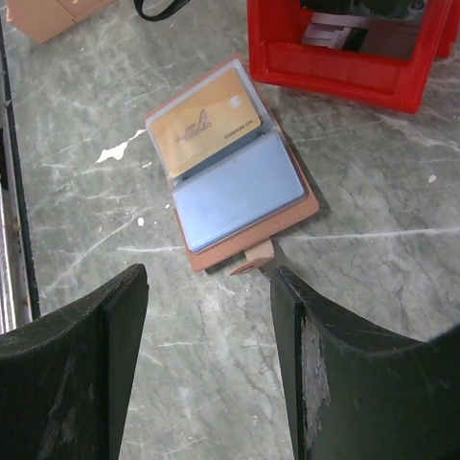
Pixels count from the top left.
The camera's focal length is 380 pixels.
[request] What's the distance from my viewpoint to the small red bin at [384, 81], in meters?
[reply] 0.230 meters
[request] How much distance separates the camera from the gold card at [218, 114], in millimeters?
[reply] 298 millimeters
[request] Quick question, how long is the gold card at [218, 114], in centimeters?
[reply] 8.3 centimeters
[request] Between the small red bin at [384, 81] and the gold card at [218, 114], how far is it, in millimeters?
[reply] 123 millimeters
